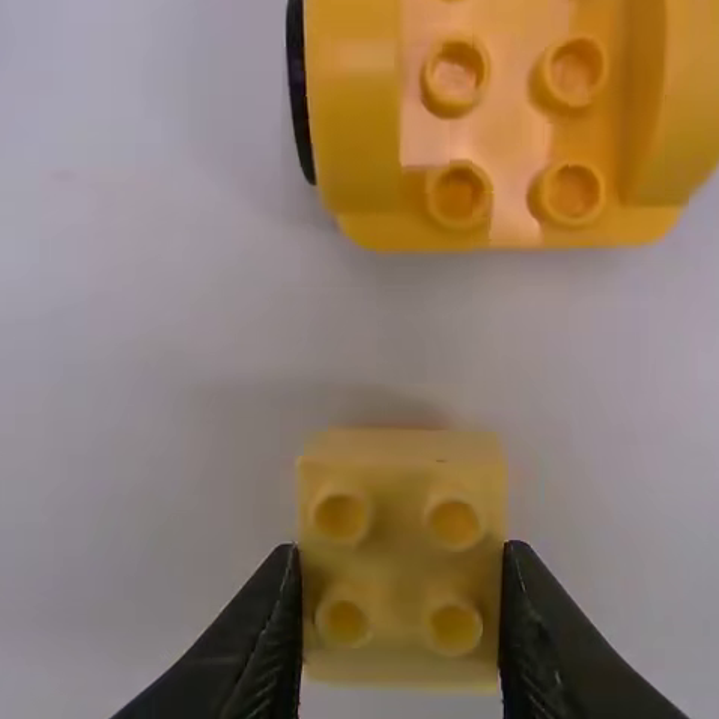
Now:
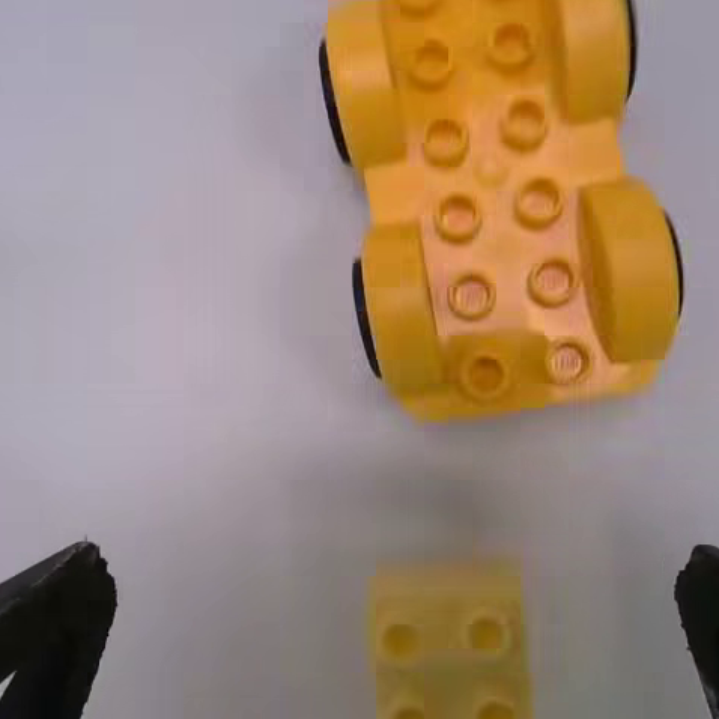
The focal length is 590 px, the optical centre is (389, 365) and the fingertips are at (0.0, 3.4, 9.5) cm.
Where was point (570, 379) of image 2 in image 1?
[568, 218]
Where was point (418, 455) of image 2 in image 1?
[359, 291]
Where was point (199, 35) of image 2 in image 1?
out of view
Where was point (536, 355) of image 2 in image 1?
[528, 179]
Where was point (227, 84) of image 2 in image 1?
out of view
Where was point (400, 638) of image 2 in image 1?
[341, 513]
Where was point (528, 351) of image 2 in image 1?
[519, 171]
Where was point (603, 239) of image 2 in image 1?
[665, 24]
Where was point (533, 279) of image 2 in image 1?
[545, 66]
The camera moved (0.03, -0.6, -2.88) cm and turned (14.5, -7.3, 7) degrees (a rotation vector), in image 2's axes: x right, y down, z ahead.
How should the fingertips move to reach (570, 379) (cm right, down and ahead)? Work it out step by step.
Match in image 1: (568, 218)
Lens distortion: small
Without the rotation = (568, 218) rotated by (-14.5, 7.3, -7) degrees = (635, 342)
Disparity in x = 635 − 570 = 65 px
Pixels from centre = 635 − 389 = 246 px
Depth = (focal length × move right − pixels from centre × move ahead) / disparity = (590 × 0.03 − 246 × (-2.88)) / 65 = (17.7 − (-708.48)) / 65 = 726.18 / 65 = 11.2 cm
Right of the camera = (x − centre x) × depth / focal length = (570 − 389) × 11.2 / 590 = 3.4 cm
Down from the camera = (y − centre y) × depth / focal length = (379 − 365) × 11.2 / 590 = 0.3 cm
Offset = (right, down, depth) − fingertips = (3.4, 0.3, 11.2) − (0.0, 3.4, 9.5) = (3.4, -3.1, 1.7) cm
Between the fingers? no
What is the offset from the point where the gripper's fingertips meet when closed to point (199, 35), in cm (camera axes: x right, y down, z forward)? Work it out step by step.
Match in image 1: out of view, so can't triangulate
Depth by eye ≈ 14.9 cm
Right of the camera = (x − centre x) × depth / focal length = (199 − 389) × 14.9 / 590 = -4.8 cm
Down from the camera = (y − centre y) × depth / focal length = (35 − 365) × 14.9 / 590 = -8.3 cm
Offset = (right, down, depth) − fingertips = (-4.8, -8.3, 14.9) − (0.0, 3.4, 9.5) = (-4.8, -11.7, 5.4) cm
Between the fingers? no
